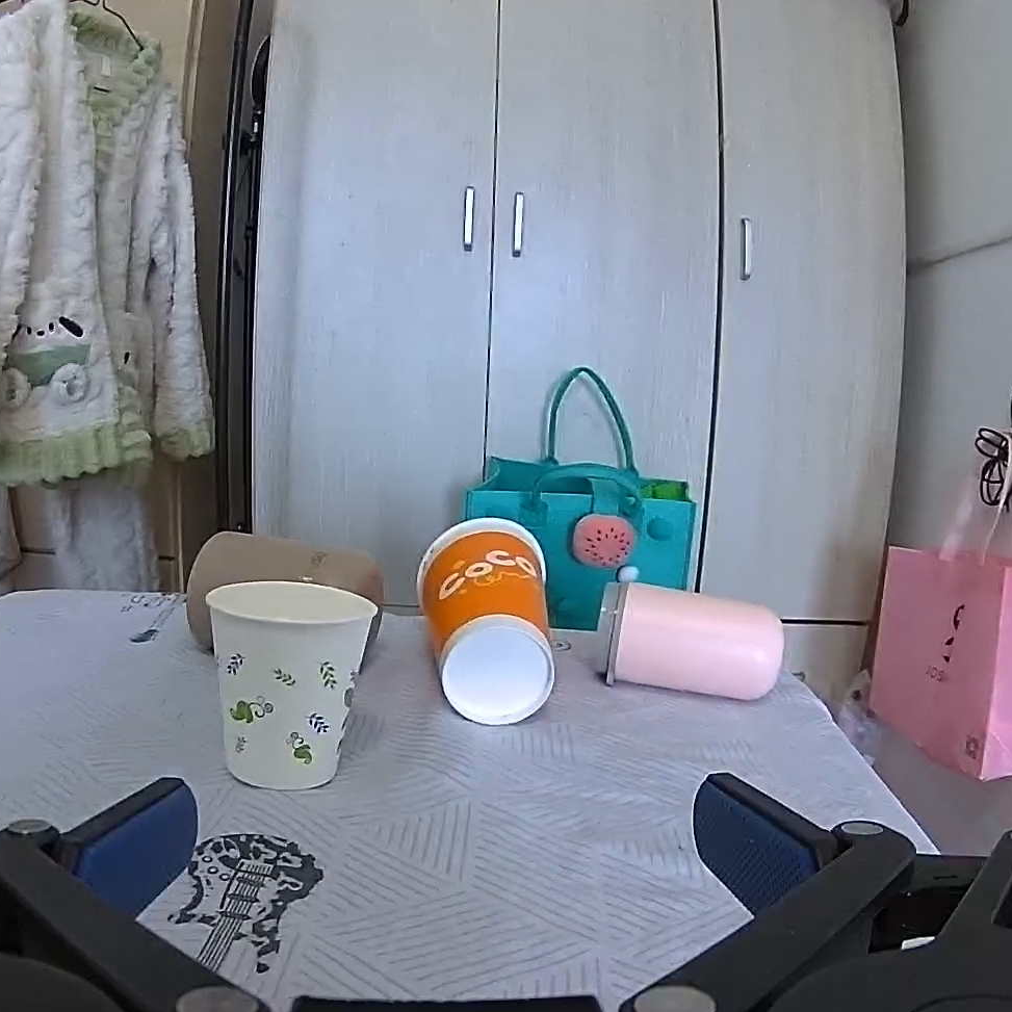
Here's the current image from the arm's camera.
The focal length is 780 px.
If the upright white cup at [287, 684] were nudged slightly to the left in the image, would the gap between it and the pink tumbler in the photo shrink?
No.

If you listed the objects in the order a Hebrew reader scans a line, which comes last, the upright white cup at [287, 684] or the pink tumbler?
The upright white cup.

